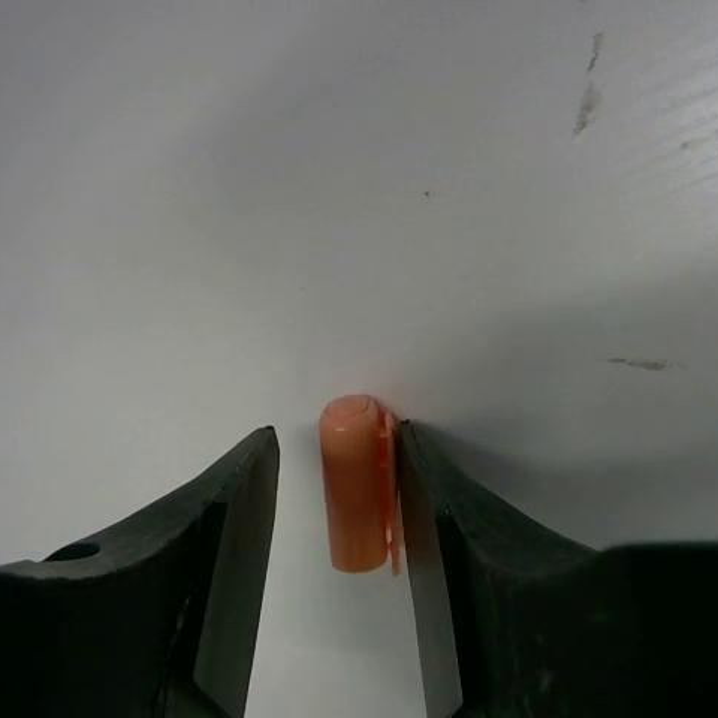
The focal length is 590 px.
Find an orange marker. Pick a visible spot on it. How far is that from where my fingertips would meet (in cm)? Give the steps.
Where the fingertips would meet: pixel (338, 439), depth: about 14.9 cm
Orange marker: pixel (358, 430), depth: about 14.2 cm
Forward = object depth - fingertip depth = 14.2 - 14.9 = -0.7 cm
Right of the fingertips: about 0.5 cm
Down from the fingertips: about -0.3 cm
Distance = sqrt(forward^2 + right^2 + down^2) = sqrt((-0.7)^2 + 0.5^2 + (-0.3)^2) = 0.9 cm
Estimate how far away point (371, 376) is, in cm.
15.4
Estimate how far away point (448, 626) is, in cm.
7.2
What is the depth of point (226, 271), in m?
0.176
